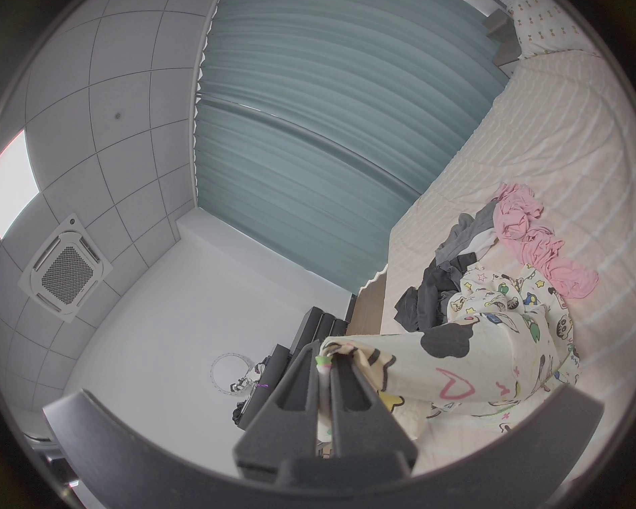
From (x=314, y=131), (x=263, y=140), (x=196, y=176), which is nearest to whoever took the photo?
(x=314, y=131)

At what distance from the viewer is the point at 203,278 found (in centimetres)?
221.6

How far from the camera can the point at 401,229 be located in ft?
3.92

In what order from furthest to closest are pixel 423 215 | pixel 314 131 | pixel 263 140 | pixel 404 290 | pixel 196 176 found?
pixel 196 176 → pixel 263 140 → pixel 314 131 → pixel 423 215 → pixel 404 290

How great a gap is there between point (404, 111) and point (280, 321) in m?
2.62

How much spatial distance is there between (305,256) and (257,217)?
31.89 inches

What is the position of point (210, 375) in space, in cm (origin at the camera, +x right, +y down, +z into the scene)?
(-125.8, 141.7, 158.4)

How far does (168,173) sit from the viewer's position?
1.62 meters

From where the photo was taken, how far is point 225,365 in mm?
1703

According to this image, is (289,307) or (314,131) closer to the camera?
(314,131)

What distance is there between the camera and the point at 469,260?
1.494ft

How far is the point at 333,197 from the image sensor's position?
1.65 m

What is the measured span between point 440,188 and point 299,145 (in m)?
1.19

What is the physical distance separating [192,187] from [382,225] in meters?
2.66

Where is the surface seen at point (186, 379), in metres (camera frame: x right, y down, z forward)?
(-1.533, 1.448, 1.448)

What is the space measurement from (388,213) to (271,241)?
1568 mm

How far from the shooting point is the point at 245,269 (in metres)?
2.24

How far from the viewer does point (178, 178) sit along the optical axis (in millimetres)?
1821

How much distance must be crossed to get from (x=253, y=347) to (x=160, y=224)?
6.895 ft

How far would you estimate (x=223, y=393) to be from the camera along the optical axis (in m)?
1.52

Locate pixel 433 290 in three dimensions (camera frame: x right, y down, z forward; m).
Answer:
(0.345, 0.108, 0.455)

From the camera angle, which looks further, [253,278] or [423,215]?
[253,278]

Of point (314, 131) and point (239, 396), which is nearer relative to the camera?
point (314, 131)
